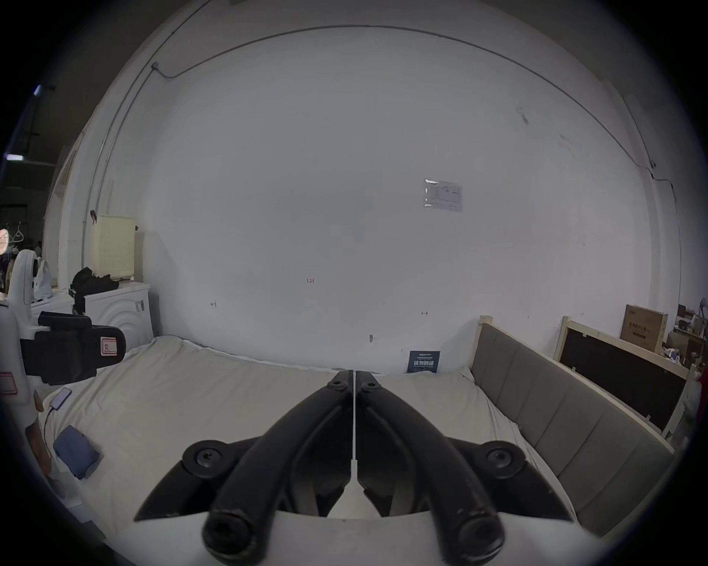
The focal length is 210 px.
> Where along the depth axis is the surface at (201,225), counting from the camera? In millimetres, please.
The camera is 1065 millimeters from the surface at (201,225).
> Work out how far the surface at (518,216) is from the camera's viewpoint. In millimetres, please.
The depth is 981 millimeters.
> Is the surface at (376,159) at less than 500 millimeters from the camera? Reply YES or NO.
NO
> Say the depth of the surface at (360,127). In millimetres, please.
Its depth is about 966 millimeters.
